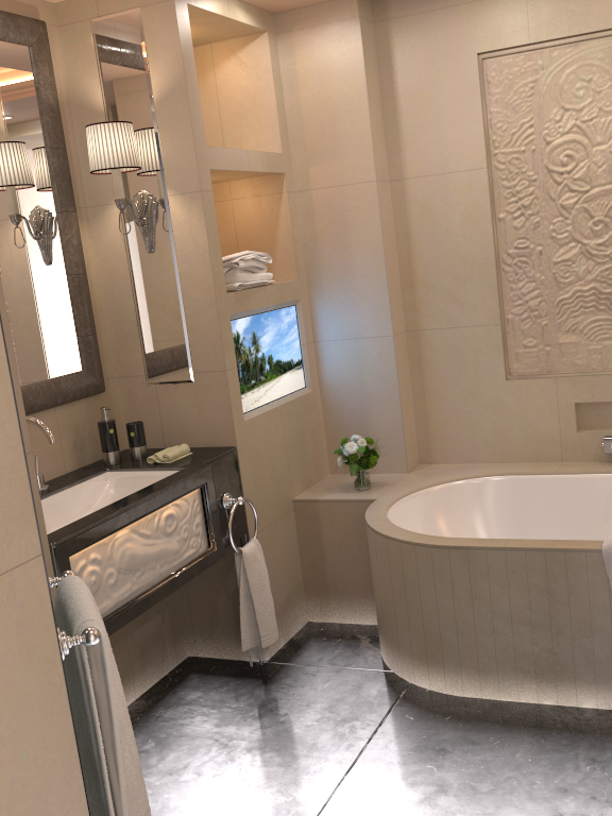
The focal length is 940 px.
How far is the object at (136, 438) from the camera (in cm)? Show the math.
Opposite edges: (134, 421), (140, 460)
Real size ≈ 14.5 cm
Size in the image = sqrt((140 - 134)^2 + (460 - 421)^2) = 39 px
Distance from the camera = focal length * real size / size in the image = 940 * 14.5 / 39 = 349.5 cm
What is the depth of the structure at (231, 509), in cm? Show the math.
Opposite edges: (224, 492), (240, 552)
Real size ≈ 22.2 cm
Size in the image = sqrt((240 - 224)^2 + (552 - 492)^2) = 62 px
Distance from the camera = focal length * real size / size in the image = 940 * 22.2 / 62 = 336.6 cm
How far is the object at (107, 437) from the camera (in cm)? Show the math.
Opposite edges: (103, 407), (113, 467)
Real size ≈ 22.0 cm
Size in the image = sqrt((113 - 103)^2 + (467 - 407)^2) = 61 px
Distance from the camera = focal length * real size / size in the image = 940 * 22.0 / 61 = 339.0 cm
